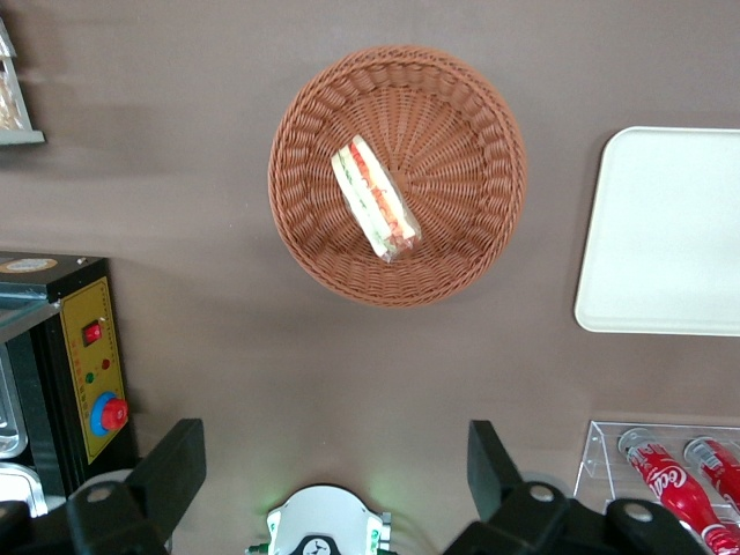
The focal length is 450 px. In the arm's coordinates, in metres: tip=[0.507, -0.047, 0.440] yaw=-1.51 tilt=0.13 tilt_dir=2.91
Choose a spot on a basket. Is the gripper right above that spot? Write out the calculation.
Basket: at (437, 126)
Where the gripper would land: (373, 227)
Offset right in the picture ≈ 0.078 m
Offset up in the picture ≈ 0.123 m
Picture right, in the arm's axes = (cos(yaw), sin(yaw)) = (cos(-1.51), sin(-1.51)) = (0.061, -0.998)
Picture up, in the arm's axes = (-sin(yaw), cos(yaw)) = (0.998, 0.061)
Move = offset right × picture right + offset up × picture up = 0.078 × (0.061, -0.998) + 0.123 × (0.998, 0.061) = (0.128, -0.070) m
New position = tip + move = (0.507, -0.047) + (0.128, -0.070) = (0.635, -0.117) m
Length of the move = √(0.128² + (-0.070)²) = 0.146 m
Lined up (within 0.02 m)? 0.146 ≥ 0.02, so no
